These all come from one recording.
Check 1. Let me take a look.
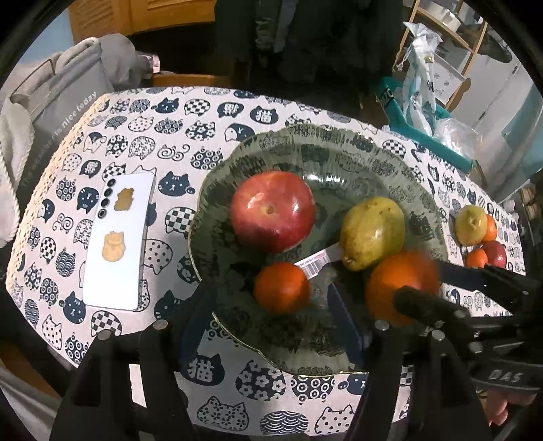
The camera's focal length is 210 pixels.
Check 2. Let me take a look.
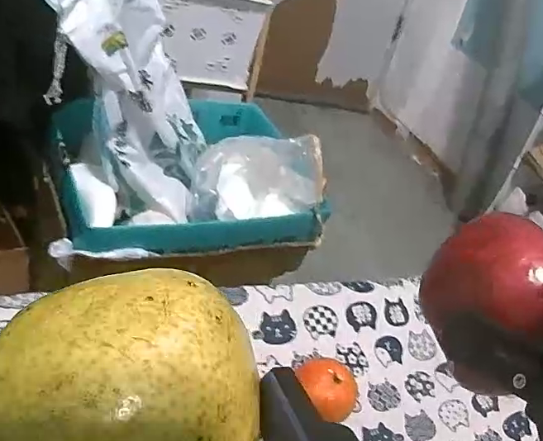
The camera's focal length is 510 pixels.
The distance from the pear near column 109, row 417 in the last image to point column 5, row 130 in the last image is 60.9cm.
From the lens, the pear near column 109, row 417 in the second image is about 7.6cm away.
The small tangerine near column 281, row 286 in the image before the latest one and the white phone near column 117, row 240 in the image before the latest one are 17.2cm apart.
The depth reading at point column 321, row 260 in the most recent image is 124.6cm.
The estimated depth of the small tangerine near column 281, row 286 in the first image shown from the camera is 15.0cm.
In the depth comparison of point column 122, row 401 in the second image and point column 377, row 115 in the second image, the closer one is point column 122, row 401 in the second image.
